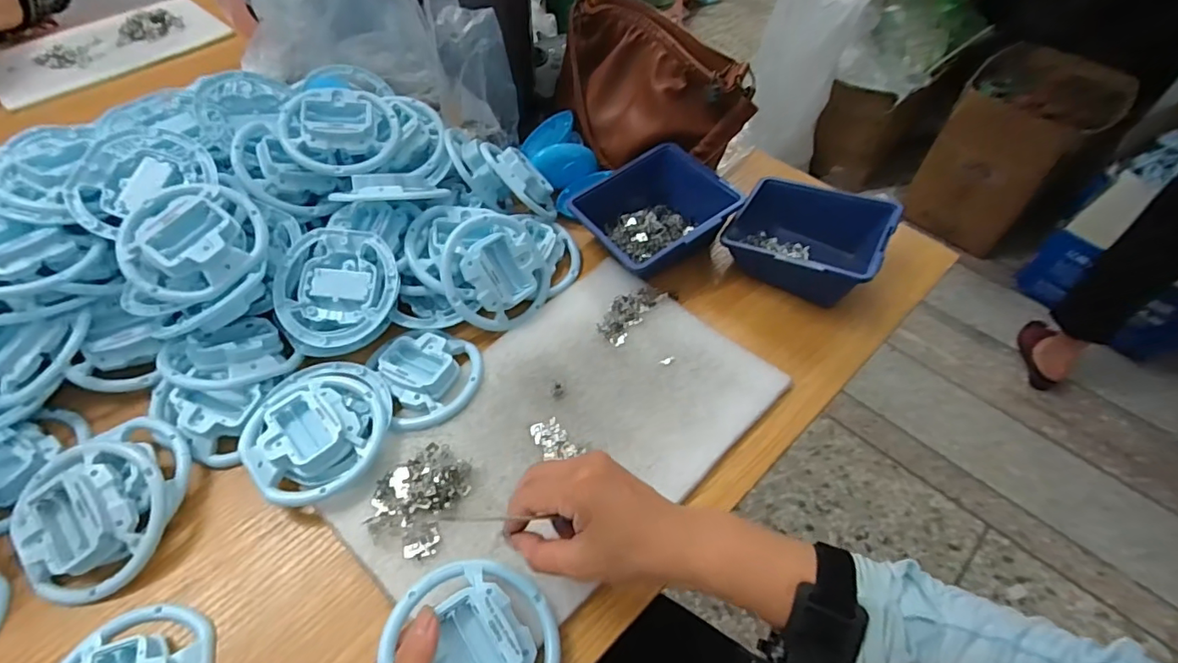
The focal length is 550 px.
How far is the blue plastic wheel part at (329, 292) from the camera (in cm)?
47.7
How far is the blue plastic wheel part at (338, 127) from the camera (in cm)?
51.8
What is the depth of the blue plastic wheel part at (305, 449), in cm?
42.0
